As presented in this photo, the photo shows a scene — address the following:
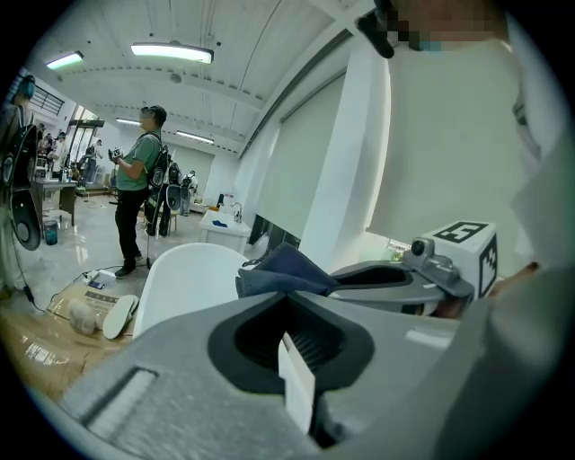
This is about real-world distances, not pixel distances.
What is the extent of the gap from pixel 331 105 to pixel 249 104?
172.9 centimetres

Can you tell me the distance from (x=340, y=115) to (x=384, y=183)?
0.403 meters

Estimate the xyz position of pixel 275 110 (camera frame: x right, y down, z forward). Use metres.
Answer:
(-0.212, -1.994, 1.866)

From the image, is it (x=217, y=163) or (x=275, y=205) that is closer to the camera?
(x=275, y=205)

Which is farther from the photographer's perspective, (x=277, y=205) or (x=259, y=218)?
(x=259, y=218)

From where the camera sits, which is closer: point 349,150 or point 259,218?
point 349,150

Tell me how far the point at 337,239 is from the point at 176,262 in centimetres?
102.2

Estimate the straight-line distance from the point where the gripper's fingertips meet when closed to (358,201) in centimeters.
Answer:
48.3

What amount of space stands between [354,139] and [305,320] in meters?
0.620

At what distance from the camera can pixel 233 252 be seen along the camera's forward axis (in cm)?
108.0

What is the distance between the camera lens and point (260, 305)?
0.081 meters

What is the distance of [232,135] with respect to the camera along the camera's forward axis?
317.1 centimetres

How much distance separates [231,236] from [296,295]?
1.366 m

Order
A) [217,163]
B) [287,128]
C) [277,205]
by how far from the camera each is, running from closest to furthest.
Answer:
[277,205] → [287,128] → [217,163]

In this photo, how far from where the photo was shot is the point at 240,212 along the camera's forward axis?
1.809m

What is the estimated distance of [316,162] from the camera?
0.990 m

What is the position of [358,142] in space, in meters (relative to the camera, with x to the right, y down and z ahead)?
(0.274, -0.333, 0.437)

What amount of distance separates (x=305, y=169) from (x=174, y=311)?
1.479 m

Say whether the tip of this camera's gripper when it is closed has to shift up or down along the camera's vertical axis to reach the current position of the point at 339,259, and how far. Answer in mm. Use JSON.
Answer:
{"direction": "down", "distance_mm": 71}

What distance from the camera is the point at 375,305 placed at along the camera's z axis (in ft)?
0.264

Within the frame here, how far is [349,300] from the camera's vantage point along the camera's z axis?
0.288ft

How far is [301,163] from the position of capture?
3.864 feet

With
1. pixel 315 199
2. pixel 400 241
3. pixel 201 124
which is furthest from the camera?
pixel 201 124

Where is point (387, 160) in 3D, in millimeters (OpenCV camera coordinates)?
(441, -301, 482)

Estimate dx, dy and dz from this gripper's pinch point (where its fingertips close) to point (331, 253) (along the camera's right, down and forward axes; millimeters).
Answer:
(158, 43, 381)

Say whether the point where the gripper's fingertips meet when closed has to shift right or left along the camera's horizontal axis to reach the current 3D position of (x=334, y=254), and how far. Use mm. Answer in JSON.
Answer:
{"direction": "right", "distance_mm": 171}

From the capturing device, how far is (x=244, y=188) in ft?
7.372
